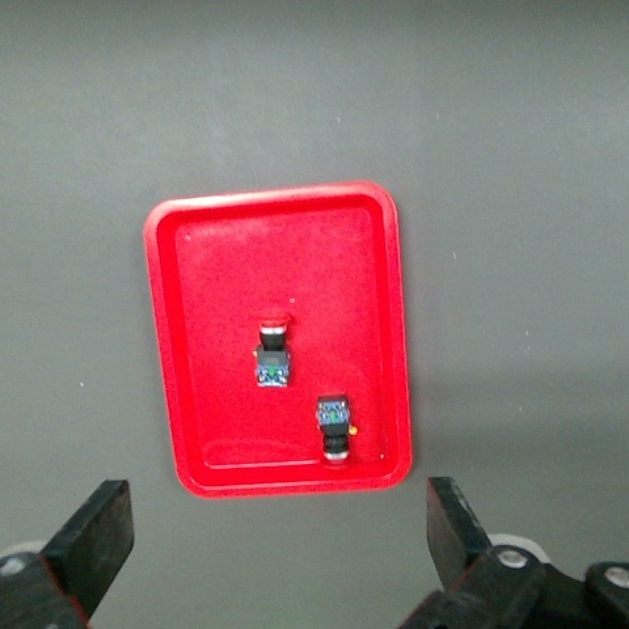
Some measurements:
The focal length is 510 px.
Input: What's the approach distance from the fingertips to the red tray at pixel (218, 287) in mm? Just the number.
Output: 407
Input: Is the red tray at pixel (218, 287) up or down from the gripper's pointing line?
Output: up
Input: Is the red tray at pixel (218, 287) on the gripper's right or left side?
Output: left
